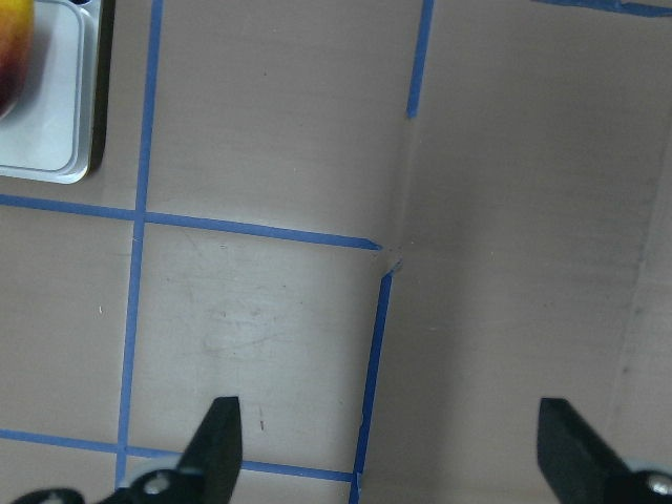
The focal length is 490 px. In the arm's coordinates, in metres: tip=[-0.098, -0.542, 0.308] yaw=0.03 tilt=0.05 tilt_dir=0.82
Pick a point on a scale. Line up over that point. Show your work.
Scale: pixel (53, 117)
Going straight down, the gripper lands at: (352, 236)
Offset right in the picture ≈ -0.258 m
Offset up in the picture ≈ 0.111 m
Picture right, in the arm's axes = (cos(yaw), sin(yaw)) = (cos(0.03), sin(0.03)) = (1.000, 0.030)
Picture up, in the arm's axes = (-sin(yaw), cos(yaw)) = (-0.030, 1.000)
Move = offset right × picture right + offset up × picture up = -0.258 × (1.000, 0.030) + 0.111 × (-0.030, 1.000) = (-0.261, 0.103) m
Target = tip + move = (-0.098, -0.542) + (-0.261, 0.103) = (-0.359, -0.439) m
Length of the move = √((-0.261)² + 0.103²) = 0.281 m
Lined up already (within 0.02 m)? 0.281 ≥ 0.02, so no
